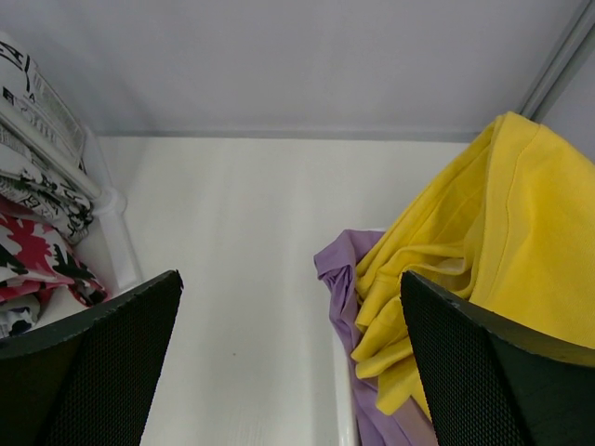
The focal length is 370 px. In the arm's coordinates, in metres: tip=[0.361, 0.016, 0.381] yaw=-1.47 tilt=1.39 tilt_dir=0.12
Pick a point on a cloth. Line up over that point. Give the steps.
Cloth: at (407, 426)
Spot straight below the gripper: (317, 380)
Error right in the image ≈ 0.082 m
Error up in the image ≈ -0.055 m
Image right, in the arm's axes = (cos(yaw), sin(yaw)) = (cos(-1.47), sin(-1.47)) = (0.101, -0.995)
Image up, in the arm's axes = (-sin(yaw), cos(yaw)) = (0.995, 0.101)
Move = error right * image right + error up * image up = 0.082 * (0.101, -0.995) + (-0.055) * (0.995, 0.101) = (-0.046, -0.087) m
Goal = tip + move = (0.361, 0.016) + (-0.046, -0.087) = (0.315, -0.071) m
Distance to move = sqrt((-0.046)^2 + (-0.087)^2) = 0.098 m
Lined up before the move (within 0.02 m)? 0.098 >= 0.02, so no
